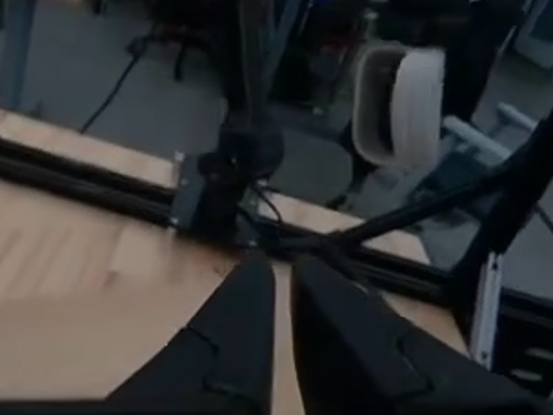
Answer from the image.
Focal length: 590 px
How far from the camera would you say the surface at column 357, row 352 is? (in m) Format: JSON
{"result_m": 0.071}
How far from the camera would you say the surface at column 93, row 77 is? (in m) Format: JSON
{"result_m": 3.377}
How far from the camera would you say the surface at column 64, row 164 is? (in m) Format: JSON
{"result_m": 0.820}
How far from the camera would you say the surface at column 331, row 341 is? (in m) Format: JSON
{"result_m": 0.079}
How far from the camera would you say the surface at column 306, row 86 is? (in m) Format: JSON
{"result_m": 3.790}
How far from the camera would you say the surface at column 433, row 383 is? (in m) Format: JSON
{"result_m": 0.063}
